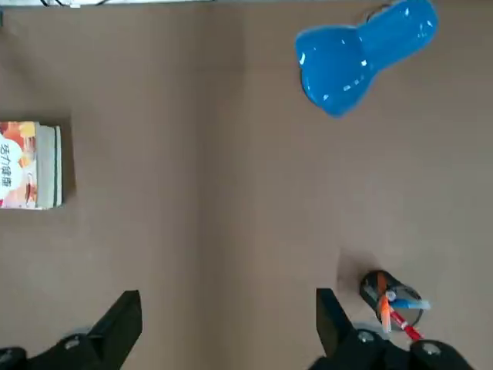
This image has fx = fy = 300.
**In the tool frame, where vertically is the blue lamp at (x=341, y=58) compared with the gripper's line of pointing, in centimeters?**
17.1 up

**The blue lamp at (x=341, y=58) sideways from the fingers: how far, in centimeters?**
10.7 right

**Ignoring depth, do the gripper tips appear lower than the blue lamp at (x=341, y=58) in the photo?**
yes

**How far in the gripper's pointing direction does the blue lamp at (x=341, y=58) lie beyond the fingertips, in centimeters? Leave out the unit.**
18.0

